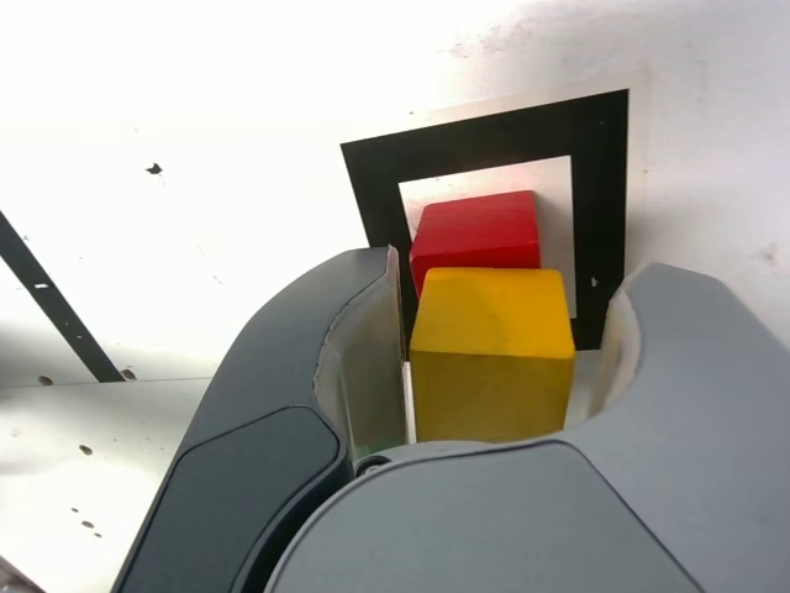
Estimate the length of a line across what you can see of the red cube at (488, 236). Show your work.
Actual size ≈ 4.1 cm
Edge pixels: (412, 252), (539, 227)
Size in the image = sqrt((539 - 412)^2 + (252 - 227)^2) = 129 px
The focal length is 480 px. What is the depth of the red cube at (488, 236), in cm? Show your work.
Depth = focal length * actual size / size in the image = 480 * 4.1 / 129 = 15.3 cm
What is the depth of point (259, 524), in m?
0.060
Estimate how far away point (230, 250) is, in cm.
21.3
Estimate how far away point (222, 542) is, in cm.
5.9
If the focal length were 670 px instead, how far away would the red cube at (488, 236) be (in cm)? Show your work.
Depth = focal length * actual size / size in the image = 670 * 4.1 / 129 = 21.3 cm
